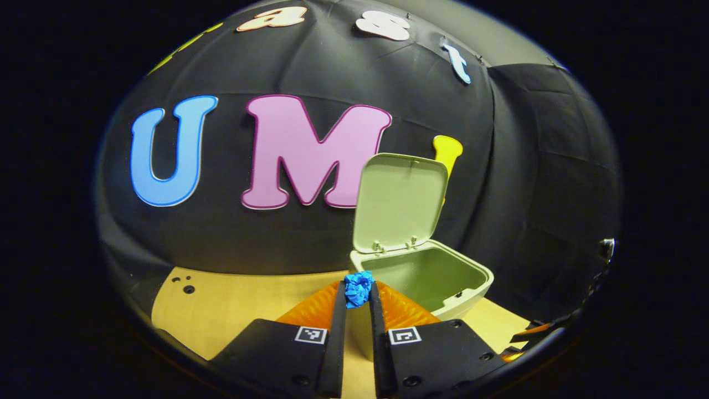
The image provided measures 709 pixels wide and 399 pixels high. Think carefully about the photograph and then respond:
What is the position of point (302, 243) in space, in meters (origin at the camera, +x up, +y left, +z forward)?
(-0.129, 0.157, 0.489)

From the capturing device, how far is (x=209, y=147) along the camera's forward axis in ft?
0.945

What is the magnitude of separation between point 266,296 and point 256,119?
571mm

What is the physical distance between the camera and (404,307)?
0.091 meters

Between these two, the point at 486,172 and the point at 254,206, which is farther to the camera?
the point at 486,172

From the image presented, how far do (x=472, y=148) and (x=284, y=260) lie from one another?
82.2cm

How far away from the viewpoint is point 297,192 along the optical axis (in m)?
0.415

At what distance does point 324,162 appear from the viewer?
411 millimetres

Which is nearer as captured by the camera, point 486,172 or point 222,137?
point 222,137

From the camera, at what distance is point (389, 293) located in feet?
0.372

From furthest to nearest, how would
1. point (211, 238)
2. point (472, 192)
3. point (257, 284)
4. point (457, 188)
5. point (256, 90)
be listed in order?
point (472, 192), point (457, 188), point (257, 284), point (211, 238), point (256, 90)

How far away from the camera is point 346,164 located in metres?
0.434

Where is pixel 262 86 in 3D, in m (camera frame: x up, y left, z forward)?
(0.313, 0.217, 0.282)

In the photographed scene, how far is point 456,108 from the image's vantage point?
0.469m

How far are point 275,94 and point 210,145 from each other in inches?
7.95

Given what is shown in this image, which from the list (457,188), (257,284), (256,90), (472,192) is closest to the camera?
(256,90)

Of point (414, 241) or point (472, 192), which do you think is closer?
point (414, 241)

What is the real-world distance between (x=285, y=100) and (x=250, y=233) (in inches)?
15.34

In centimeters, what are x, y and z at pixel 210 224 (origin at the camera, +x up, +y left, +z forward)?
(-6.2, 39.1, 35.6)

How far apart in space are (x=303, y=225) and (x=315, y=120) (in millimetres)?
308

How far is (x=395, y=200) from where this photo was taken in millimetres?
304

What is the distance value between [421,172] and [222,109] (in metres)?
0.466

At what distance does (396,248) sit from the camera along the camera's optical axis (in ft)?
1.091
